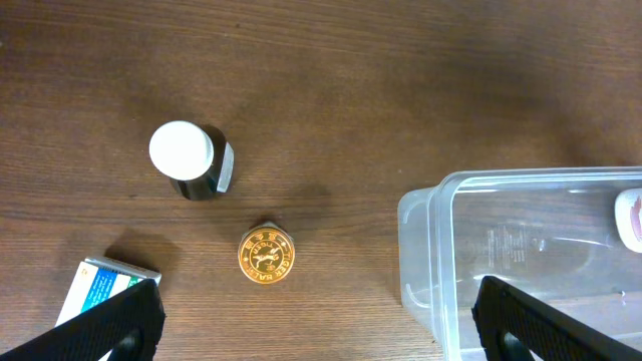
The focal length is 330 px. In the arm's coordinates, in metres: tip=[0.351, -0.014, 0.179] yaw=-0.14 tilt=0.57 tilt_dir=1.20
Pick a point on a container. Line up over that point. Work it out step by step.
Container: pixel (514, 225)
Where the gripper would land: (290, 247)
Gap right in the picture ≈ 0.222 m
Gap up in the picture ≈ 0.014 m
Picture right, in the arm's axes = (cos(yaw), sin(yaw)) = (cos(-0.14), sin(-0.14)) = (0.990, -0.140)
Picture up, in the arm's axes = (-sin(yaw), cos(yaw)) = (0.140, 0.990)
Move = gap right × picture right + gap up × picture up = 0.222 × (0.990, -0.140) + 0.014 × (0.140, 0.990) = (0.222, -0.017) m
Goal = tip + move = (0.351, -0.014) + (0.222, -0.017) = (0.573, -0.031) m
Length of the move = √(0.222² + (-0.017)²) = 0.223 m
Lined up to begin with (within 0.02 m)? 0.223 ≥ 0.02, so no
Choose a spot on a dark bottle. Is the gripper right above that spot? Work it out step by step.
Dark bottle: pixel (191, 151)
Where the gripper would land: (290, 247)
Gap right in the picture ≈ -0.056 m
Gap up in the picture ≈ 0.056 m
Picture right, in the arm's axes = (cos(yaw), sin(yaw)) = (cos(-0.14), sin(-0.14)) = (0.990, -0.140)
Picture up, in the arm's axes = (-sin(yaw), cos(yaw)) = (0.140, 0.990)
Move = gap right × picture right + gap up × picture up = -0.056 × (0.990, -0.140) + 0.056 × (0.140, 0.990) = (-0.048, 0.063) m
Goal = tip + move = (0.351, -0.014) + (-0.048, 0.063) = (0.303, 0.049) m
Length of the move = √((-0.048)² + 0.063²) = 0.079 m
Lined up (within 0.02 m)? 0.079 ≥ 0.02, so no
